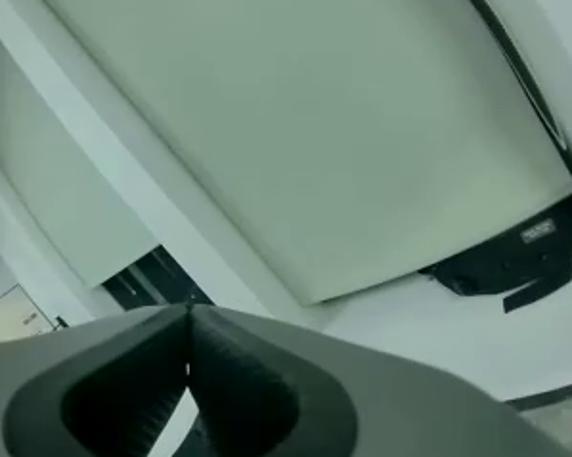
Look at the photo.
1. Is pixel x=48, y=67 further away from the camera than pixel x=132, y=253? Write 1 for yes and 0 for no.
0
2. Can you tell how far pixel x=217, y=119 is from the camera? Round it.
around 62 cm
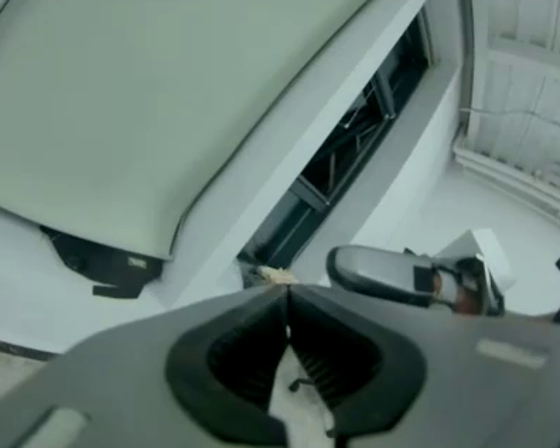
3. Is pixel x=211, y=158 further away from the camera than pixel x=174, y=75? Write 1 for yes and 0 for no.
1
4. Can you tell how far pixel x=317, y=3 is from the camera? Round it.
around 44 cm
